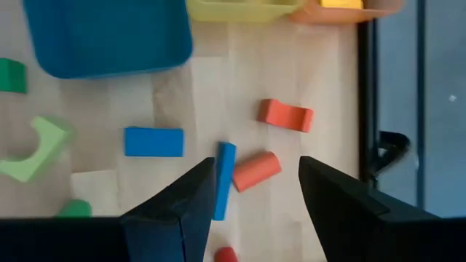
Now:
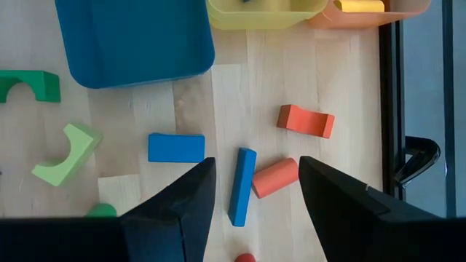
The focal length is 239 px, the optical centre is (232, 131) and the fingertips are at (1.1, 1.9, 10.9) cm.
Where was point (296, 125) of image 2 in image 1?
[277, 120]
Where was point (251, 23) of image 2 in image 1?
[232, 15]
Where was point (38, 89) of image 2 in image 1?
[2, 78]
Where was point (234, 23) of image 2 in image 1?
[214, 15]
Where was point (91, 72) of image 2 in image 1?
[60, 60]
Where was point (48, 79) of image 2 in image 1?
[13, 68]
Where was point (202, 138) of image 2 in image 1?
[181, 132]
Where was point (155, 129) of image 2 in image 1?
[132, 123]
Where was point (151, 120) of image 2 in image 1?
[128, 113]
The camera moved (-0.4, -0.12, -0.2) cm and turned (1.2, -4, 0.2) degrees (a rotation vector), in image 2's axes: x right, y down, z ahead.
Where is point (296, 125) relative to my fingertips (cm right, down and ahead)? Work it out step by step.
Same point in image 1: (277, 120)
Lens distortion: small
With the camera's turn undone = (277, 120) rotated by (-1.2, 4, -0.2) degrees = (294, 125)
Parallax in x = 294 − 296 = -2 px, too small to triangulate
Estimated depth ≈ 29.4 cm
Right of the camera = (x − centre x) × depth / focal length = (296 − 232) × 29.4 / 239 = 7.9 cm
Down from the camera = (y − centre y) × depth / focal length = (125 − 131) × 29.4 / 239 = -0.7 cm
From the fingertips = (right, down, depth) − fingertips = (7.9, -0.7, 29.4) − (1.1, 1.9, 10.9) = (6.8, -2.6, 18.5) cm
Between the fingers? no
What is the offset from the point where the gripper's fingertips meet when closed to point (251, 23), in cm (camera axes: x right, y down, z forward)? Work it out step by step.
Same point in image 1: (232, 15)
Lens distortion: small
With the camera's turn undone = (232, 15) rotated by (-1.2, 4, -0.2) degrees = (248, 21)
Parallax in x = 248 − 251 = -3 px, too small to triangulate
Estimated depth ≈ 26.5 cm
Right of the camera = (x − centre x) × depth / focal length = (251 − 232) × 26.5 / 239 = 2.1 cm
Down from the camera = (y − centre y) × depth / focal length = (23 − 131) × 26.5 / 239 = -12.0 cm
From the fingertips = (right, down, depth) − fingertips = (2.1, -12.0, 26.5) − (1.1, 1.9, 10.9) = (1.0, -13.9, 15.6) cm
Between the fingers? no
